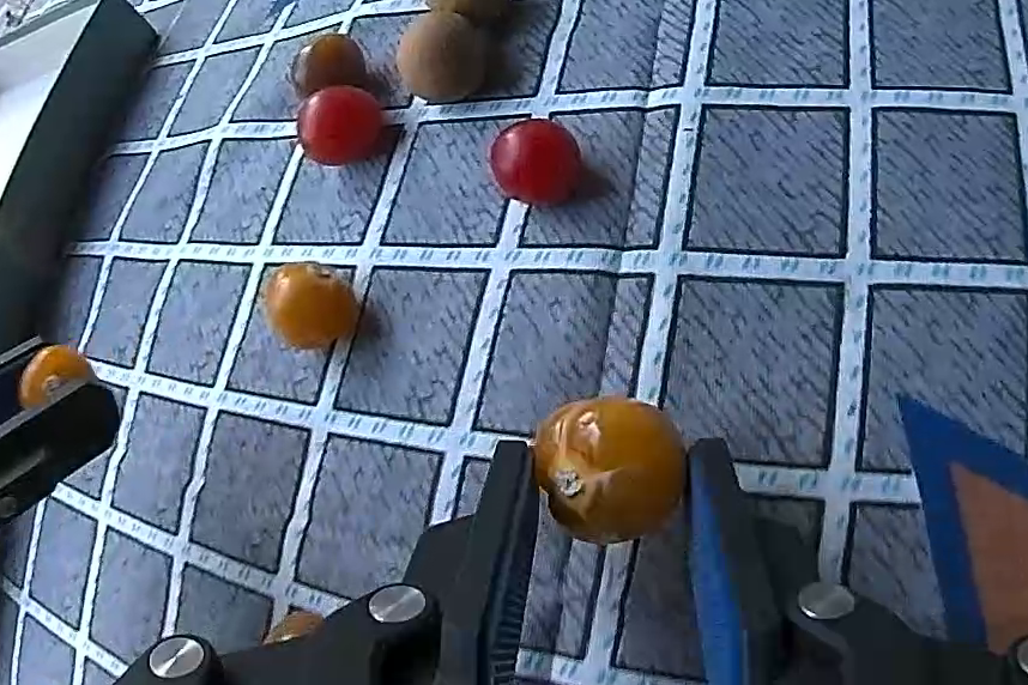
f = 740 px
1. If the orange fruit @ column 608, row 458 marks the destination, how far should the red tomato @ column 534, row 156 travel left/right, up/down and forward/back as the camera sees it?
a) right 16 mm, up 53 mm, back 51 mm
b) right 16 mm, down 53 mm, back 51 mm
b
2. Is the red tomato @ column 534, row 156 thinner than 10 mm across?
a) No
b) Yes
a
